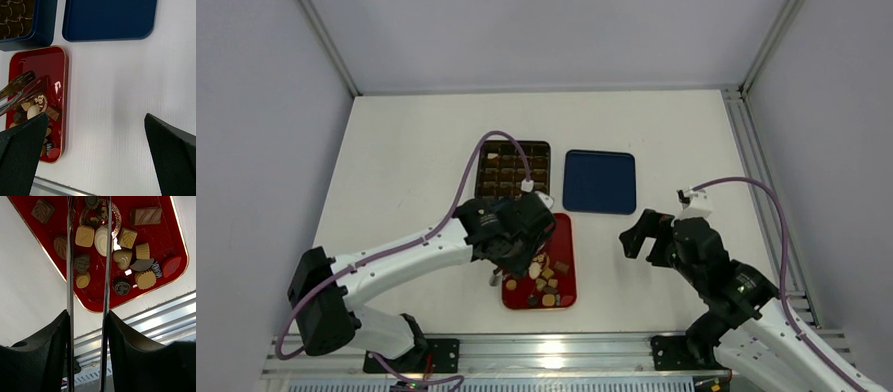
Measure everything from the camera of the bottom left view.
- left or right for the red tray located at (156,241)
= right
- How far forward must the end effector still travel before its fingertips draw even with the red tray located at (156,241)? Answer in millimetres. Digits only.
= 118
